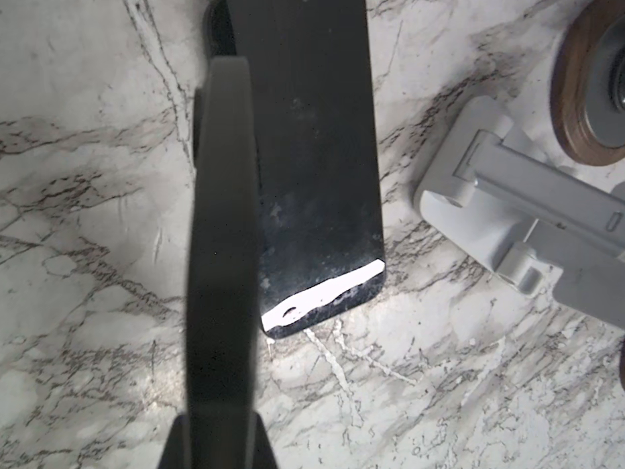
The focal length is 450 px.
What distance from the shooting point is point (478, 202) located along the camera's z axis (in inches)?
10.35

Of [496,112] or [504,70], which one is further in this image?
[504,70]

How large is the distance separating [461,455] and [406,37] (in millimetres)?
250

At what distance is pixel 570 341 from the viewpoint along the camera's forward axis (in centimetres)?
36.0

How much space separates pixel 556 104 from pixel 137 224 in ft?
0.775

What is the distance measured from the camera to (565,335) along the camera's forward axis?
14.01 inches

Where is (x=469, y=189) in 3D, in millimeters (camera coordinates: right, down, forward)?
(69, -21, 231)

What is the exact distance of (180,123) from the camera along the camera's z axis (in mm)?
172

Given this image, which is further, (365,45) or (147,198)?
(365,45)

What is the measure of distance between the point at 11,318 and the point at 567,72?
0.976 feet

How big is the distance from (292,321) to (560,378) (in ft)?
0.761

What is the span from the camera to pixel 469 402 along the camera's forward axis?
0.323m

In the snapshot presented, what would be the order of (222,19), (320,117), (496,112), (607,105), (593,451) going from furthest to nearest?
(593,451)
(607,105)
(496,112)
(320,117)
(222,19)

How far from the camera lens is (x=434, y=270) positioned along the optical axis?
274mm

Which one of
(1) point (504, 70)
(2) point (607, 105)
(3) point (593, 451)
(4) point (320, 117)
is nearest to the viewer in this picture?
(4) point (320, 117)

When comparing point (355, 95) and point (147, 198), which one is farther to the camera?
point (355, 95)

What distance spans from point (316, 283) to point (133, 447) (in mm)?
111

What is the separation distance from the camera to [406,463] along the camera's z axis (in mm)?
309

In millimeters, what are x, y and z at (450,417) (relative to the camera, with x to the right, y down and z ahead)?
(79, 103, 318)

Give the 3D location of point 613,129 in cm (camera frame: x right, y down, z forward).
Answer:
(16.6, -5.9, 30.1)

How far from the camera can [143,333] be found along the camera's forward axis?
0.190 metres

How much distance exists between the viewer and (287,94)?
7.27 inches

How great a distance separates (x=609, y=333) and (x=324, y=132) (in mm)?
287
